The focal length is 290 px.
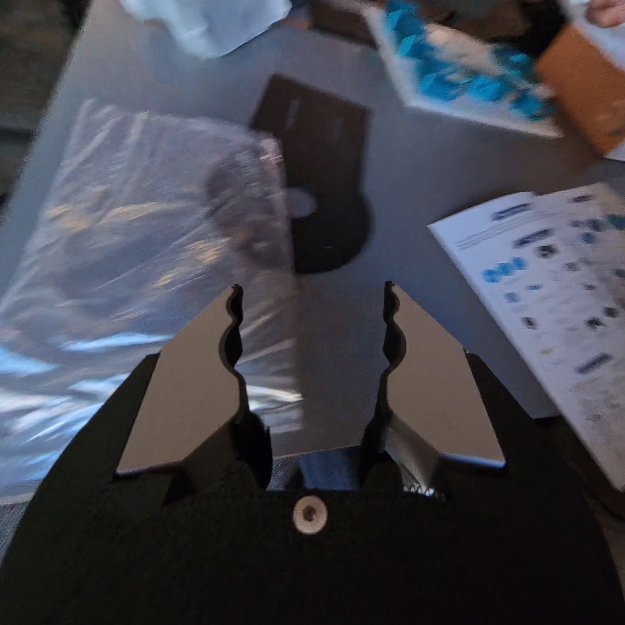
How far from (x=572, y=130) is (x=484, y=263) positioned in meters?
0.483

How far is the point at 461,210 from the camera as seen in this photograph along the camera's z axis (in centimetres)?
34.3

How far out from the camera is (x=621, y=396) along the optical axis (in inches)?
10.80

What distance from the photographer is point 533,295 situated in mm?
304

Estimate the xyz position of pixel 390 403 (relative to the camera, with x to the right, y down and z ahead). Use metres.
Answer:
(0.020, 0.023, 0.074)

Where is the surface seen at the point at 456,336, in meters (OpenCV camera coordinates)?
(0.129, 0.021, 0.258)

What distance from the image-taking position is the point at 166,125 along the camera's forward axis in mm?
280

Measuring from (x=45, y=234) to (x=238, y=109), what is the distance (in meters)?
0.226

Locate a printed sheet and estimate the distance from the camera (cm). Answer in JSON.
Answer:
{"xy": [570, 303], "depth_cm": 31.1}

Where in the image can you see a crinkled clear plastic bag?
[139,247]

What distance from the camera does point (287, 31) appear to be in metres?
0.423

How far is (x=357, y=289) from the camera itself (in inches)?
9.96

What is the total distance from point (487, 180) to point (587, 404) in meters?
0.288

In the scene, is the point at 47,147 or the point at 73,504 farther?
the point at 47,147

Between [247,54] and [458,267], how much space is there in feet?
1.213

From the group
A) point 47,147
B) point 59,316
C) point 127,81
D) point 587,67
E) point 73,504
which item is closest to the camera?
point 73,504

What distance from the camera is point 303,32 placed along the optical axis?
43.3 cm

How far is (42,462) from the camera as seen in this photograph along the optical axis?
6.05 inches

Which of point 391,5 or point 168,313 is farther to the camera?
point 391,5
